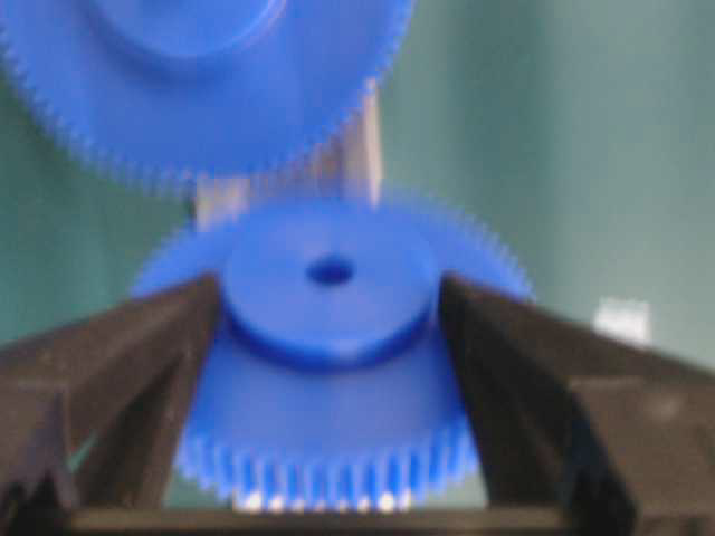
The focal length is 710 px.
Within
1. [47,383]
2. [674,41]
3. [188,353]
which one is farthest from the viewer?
[674,41]

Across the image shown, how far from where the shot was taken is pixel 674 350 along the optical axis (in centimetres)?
24.0

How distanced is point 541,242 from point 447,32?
0.252 feet

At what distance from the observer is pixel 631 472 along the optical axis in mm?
80

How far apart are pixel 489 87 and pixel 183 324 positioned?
0.139 meters

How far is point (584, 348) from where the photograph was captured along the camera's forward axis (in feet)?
0.354

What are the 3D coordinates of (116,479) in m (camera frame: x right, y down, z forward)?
(-0.041, 0.039, 0.126)

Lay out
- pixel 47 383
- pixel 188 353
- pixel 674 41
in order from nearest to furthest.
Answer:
pixel 47 383
pixel 188 353
pixel 674 41

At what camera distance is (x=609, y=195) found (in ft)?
0.779

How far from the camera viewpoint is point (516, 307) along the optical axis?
13.4cm

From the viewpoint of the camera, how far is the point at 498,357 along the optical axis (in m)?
0.121

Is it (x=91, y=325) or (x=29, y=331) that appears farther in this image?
(x=29, y=331)

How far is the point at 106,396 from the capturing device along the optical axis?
0.371 ft

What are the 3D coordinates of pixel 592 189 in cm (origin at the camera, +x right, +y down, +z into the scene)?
(8.3, -2.5, 23.8)

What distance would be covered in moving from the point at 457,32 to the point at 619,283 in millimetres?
100

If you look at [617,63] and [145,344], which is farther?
[617,63]

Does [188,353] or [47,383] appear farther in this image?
[188,353]

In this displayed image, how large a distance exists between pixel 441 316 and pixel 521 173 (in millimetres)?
95

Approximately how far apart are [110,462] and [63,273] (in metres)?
0.144

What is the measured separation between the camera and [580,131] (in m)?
0.235

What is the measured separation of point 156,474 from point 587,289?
16.2 cm

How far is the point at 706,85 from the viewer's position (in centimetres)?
22.8

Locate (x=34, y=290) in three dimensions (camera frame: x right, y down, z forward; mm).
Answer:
(-113, 10, 258)
